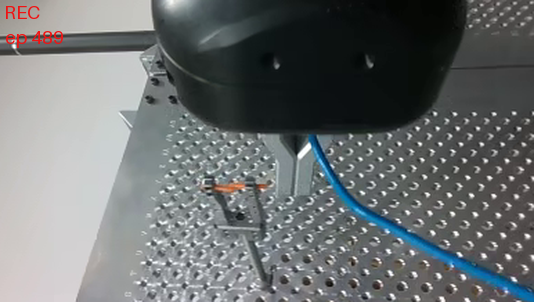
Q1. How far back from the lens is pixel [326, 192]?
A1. roughly 41.7 centimeters

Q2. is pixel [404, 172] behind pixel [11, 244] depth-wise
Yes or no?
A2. no

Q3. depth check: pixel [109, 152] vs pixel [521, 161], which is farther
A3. pixel [109, 152]

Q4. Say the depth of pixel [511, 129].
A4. roughly 43.5 centimeters

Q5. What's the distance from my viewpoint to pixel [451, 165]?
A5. roughly 41.9 centimeters

